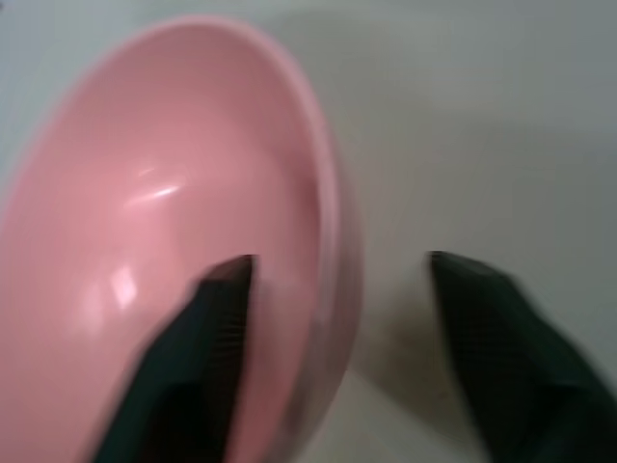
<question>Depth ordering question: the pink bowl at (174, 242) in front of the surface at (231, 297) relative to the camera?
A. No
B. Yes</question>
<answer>A. No</answer>
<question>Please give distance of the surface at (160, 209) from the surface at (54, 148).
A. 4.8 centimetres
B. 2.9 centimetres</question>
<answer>A. 4.8 centimetres</answer>
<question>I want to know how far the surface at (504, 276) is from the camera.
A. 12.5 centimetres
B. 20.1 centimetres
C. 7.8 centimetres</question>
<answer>C. 7.8 centimetres</answer>
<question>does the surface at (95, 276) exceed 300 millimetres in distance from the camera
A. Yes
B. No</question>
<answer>B. No</answer>
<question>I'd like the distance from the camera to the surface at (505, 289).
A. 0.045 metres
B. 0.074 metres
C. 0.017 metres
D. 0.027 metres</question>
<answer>B. 0.074 metres</answer>
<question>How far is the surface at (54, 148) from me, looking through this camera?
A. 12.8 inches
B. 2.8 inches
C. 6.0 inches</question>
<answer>C. 6.0 inches</answer>
